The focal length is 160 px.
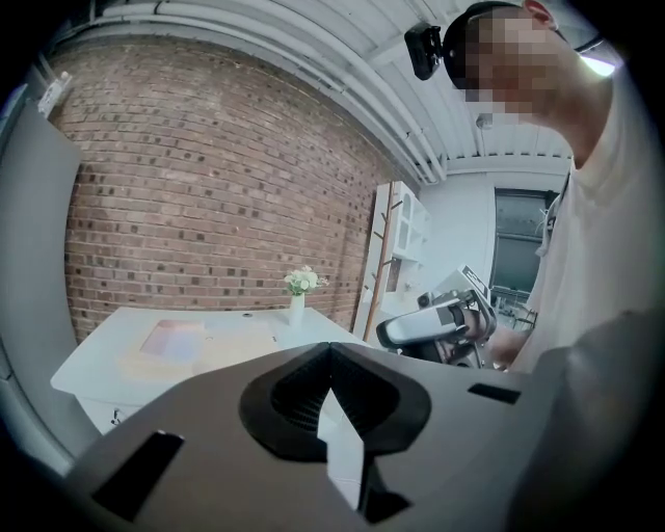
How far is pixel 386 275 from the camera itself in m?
1.295

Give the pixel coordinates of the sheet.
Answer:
[176,339]

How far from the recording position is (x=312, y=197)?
1.087 metres

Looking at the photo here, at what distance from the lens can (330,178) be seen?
116.3 cm

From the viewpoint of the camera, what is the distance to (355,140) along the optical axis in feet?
4.227

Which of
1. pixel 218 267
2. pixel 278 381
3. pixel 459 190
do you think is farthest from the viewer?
pixel 459 190

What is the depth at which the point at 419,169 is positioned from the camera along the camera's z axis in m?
1.954

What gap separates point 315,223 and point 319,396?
112.9 cm

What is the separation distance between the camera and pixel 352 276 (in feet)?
4.882

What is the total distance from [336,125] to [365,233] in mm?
1055

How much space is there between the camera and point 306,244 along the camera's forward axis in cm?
111.0

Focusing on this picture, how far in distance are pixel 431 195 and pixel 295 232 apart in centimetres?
238.4

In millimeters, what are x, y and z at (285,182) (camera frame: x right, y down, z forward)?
(-301, -551, 937)

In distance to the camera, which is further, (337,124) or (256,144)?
(337,124)

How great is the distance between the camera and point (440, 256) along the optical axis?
201.1 centimetres

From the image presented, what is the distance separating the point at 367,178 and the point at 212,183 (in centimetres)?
134.8

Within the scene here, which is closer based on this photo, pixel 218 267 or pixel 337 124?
pixel 218 267

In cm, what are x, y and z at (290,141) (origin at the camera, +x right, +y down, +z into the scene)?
(-28.1, -86.2, 90.0)

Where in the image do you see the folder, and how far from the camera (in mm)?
(224,347), 492 mm
